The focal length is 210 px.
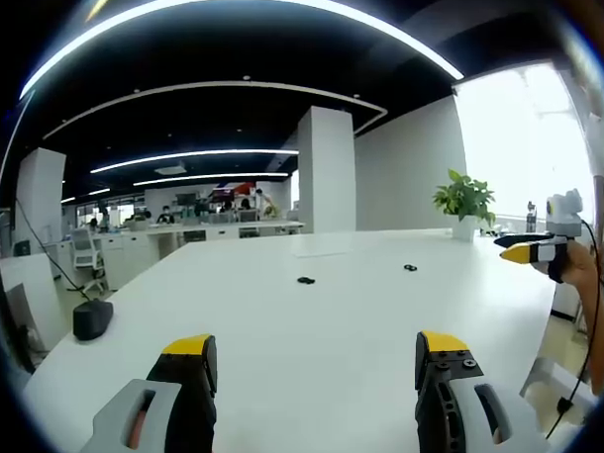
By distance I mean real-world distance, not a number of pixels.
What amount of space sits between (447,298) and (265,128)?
4.30 m

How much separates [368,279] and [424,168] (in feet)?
9.21

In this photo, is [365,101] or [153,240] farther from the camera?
[365,101]

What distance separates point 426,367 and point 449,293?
28.4 cm

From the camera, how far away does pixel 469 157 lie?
1.83 meters

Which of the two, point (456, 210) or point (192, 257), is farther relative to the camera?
point (456, 210)

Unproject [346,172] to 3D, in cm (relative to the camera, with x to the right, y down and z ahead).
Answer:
(68.3, -85.1, 317.3)

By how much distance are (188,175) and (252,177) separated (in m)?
1.90

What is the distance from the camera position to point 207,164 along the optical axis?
17.089 ft

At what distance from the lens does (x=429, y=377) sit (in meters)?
0.06

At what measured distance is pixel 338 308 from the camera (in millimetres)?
260

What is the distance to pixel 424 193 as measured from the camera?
254.0 cm

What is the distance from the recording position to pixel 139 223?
210.8cm

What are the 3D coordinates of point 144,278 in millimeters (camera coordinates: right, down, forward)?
(-320, 98, 326)

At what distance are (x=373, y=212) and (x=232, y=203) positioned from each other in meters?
2.67

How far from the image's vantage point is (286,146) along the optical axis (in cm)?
472.2

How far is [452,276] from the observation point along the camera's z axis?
0.34 meters

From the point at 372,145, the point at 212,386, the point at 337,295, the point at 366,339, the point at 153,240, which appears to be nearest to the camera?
the point at 212,386

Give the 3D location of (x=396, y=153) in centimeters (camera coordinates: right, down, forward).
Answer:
(150.5, -119.6, 300.2)

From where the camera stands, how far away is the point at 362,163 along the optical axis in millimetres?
3884

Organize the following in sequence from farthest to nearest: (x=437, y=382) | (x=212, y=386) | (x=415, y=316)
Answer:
(x=415, y=316) > (x=212, y=386) > (x=437, y=382)

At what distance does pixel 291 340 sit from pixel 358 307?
116 mm

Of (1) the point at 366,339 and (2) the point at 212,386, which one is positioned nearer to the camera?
(2) the point at 212,386
